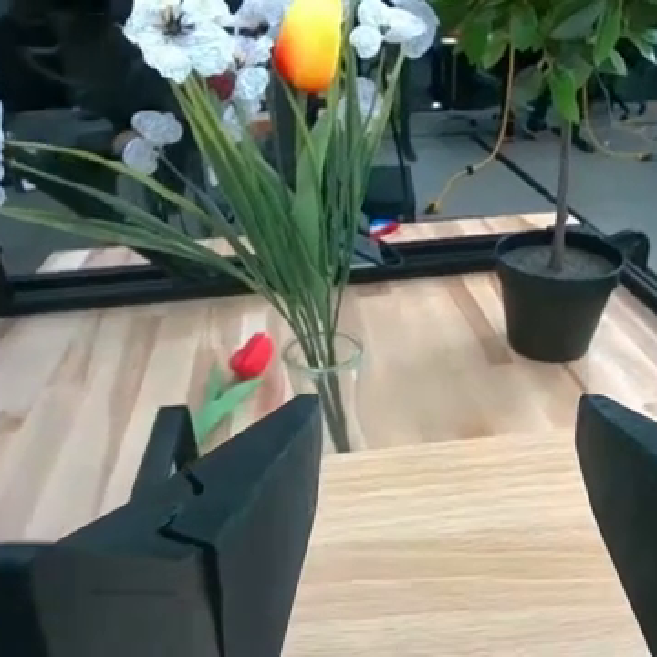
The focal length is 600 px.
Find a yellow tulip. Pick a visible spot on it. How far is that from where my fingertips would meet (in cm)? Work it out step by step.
Where the fingertips would meet: at (466, 426), depth ~ 10.9 cm
Yellow tulip: at (307, 52), depth ~ 27.5 cm
Forward = object depth - fingertip depth = 27.5 - 10.9 = 16.6 cm
Right of the fingertips ~ -5.7 cm
Down from the fingertips ~ -14.5 cm
Straight-line distance = sqrt(forward**2 + right**2 + down**2) = sqrt(16.6**2 + (-5.7)**2 + (-14.5)**2) = 22.8 cm
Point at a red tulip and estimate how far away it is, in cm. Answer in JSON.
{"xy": [250, 362], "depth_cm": 55.6}
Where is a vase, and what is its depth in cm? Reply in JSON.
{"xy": [323, 356], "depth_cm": 34.3}
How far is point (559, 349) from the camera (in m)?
0.567
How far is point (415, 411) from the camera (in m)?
0.518
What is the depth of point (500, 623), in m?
0.189
